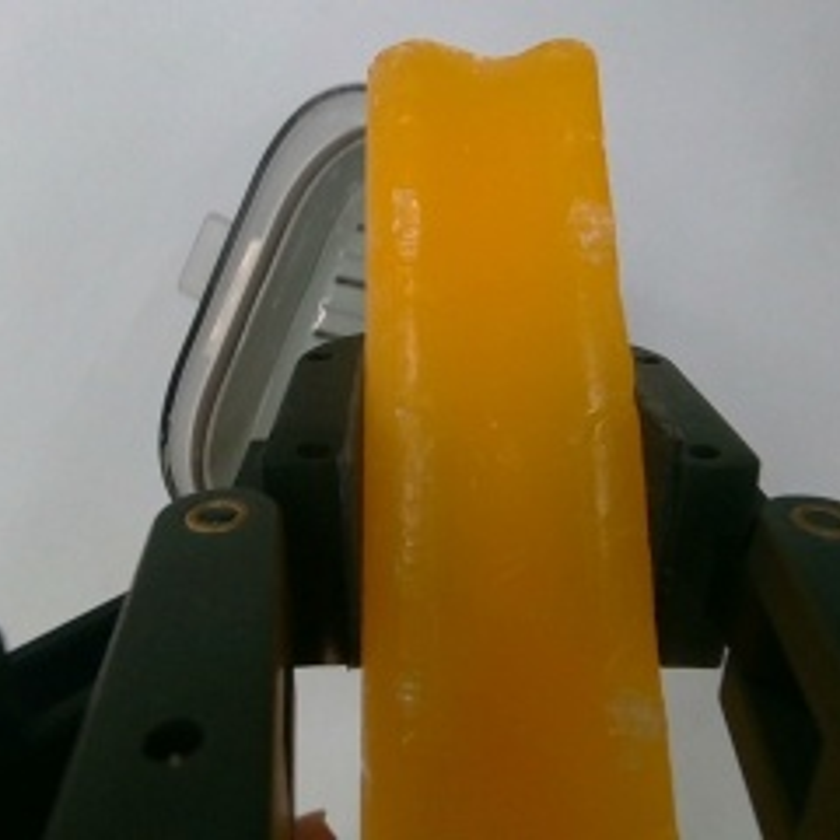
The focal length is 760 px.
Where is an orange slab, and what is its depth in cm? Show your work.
Pixel: (498, 456)
Edges: (365, 439), (638, 439)
Span in the image = 638 - 365 = 273 px
Real span: about 3.2 cm
Distance = focal length * real span / span in the image = 760 * 3.2 / 273 = 8.9 cm
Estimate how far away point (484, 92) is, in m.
0.103
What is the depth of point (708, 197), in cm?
23.6
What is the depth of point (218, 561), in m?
0.071
